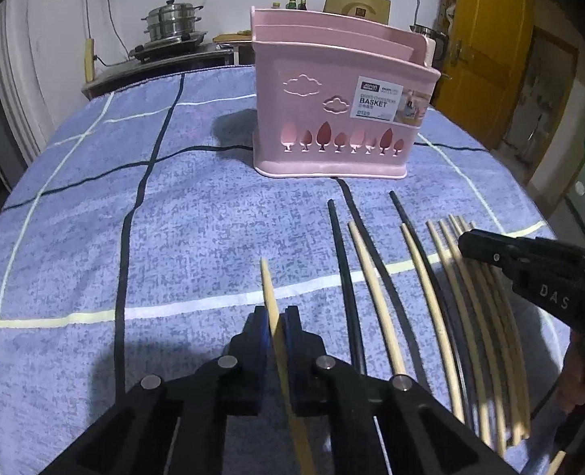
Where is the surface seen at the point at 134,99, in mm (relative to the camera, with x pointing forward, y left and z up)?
(325, 275, 252)

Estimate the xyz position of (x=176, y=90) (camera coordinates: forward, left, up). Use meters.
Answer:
(0.344, 0.198, 0.262)

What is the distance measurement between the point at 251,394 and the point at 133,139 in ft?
0.97

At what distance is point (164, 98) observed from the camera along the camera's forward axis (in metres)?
0.32

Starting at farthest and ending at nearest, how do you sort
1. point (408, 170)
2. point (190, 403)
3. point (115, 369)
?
point (408, 170), point (115, 369), point (190, 403)

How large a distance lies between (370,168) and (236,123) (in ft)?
0.52

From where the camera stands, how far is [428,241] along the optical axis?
0.17 meters

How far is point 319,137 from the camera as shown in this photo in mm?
183

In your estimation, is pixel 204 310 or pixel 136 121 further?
pixel 136 121

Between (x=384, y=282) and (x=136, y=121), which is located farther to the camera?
(x=136, y=121)

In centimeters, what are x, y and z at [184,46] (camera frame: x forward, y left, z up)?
(75.5, 44.5, 83.3)

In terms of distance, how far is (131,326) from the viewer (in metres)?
0.11

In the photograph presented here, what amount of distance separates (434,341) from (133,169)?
280 millimetres

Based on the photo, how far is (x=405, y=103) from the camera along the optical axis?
16.1 cm

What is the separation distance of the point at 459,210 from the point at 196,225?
8.95 inches

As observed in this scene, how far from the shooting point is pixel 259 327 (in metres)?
0.10

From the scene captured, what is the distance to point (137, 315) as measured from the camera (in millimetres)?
115

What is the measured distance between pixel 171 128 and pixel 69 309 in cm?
22.6

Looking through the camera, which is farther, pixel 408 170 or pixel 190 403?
pixel 408 170

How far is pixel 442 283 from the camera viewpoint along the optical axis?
0.482ft

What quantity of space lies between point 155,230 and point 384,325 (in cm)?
15.7

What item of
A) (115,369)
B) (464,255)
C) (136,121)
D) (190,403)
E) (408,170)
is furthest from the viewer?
(136,121)

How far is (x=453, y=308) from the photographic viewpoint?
135 mm
